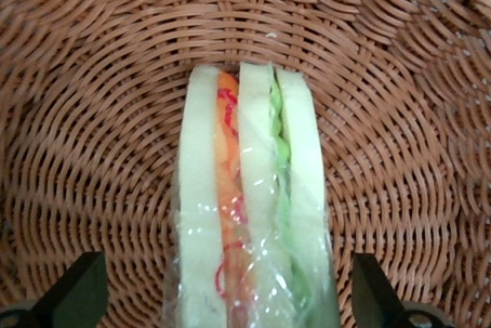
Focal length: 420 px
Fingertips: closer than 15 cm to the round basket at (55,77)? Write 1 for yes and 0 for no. 1
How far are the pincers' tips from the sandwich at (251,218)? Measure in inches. around 1.5 in
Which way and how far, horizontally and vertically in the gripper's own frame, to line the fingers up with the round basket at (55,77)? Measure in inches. left: 3.3 in, up: 2.7 in
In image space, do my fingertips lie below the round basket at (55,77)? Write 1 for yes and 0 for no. 1
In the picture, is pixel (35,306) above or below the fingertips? below
